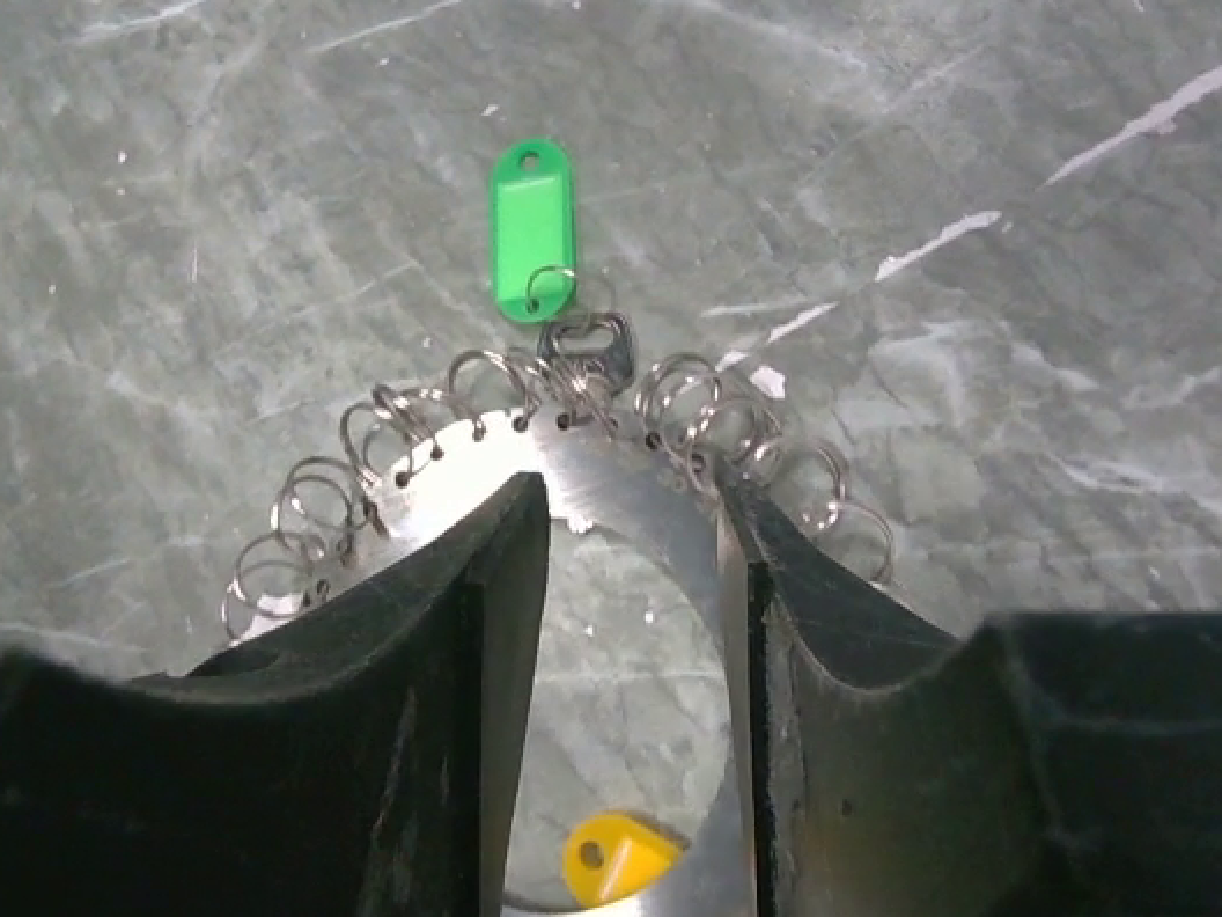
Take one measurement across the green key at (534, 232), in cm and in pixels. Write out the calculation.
True span ~ 2.2 cm
Edges: (491, 232), (575, 232)
Span in pixels = 575 - 491 = 84 px
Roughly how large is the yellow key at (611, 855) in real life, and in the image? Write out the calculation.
True span ~ 2.5 cm
Edges: (564, 874), (670, 832)
Span in pixels = sqrt((670 - 564)**2 + (874 - 832)**2) = 114 px
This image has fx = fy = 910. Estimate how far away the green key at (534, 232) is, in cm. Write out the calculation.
Distance from the camera = focal length * true span / span in pixels = 910 * 2.2 / 84 = 23.8 cm
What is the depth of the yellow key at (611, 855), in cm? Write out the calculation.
Distance from the camera = focal length * true span / span in pixels = 910 * 2.5 / 114 = 20.0 cm
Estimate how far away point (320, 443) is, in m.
0.237
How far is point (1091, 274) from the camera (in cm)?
19.6
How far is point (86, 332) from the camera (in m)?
0.264
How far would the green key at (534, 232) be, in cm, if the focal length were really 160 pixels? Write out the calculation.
Distance from the camera = focal length * true span / span in pixels = 160 * 2.2 / 84 = 4.2 cm
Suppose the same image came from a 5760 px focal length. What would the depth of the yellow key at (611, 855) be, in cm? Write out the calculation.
Distance from the camera = focal length * true span / span in pixels = 5760 * 2.5 / 114 = 126.3 cm
